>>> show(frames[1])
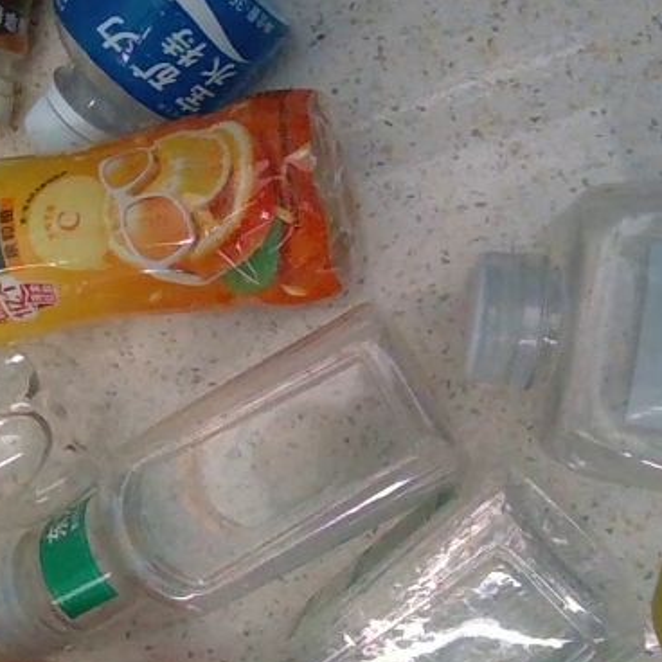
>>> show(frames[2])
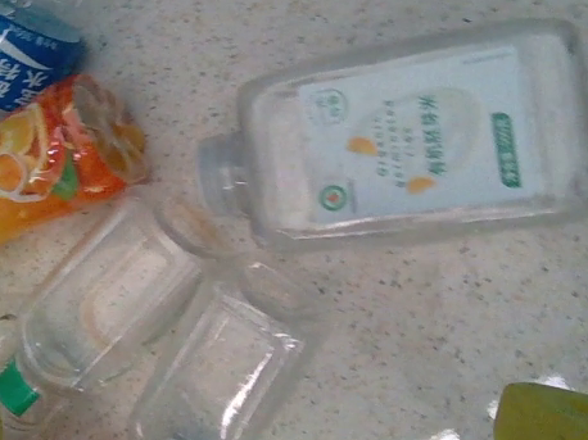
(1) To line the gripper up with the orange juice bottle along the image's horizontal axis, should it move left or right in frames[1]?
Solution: left
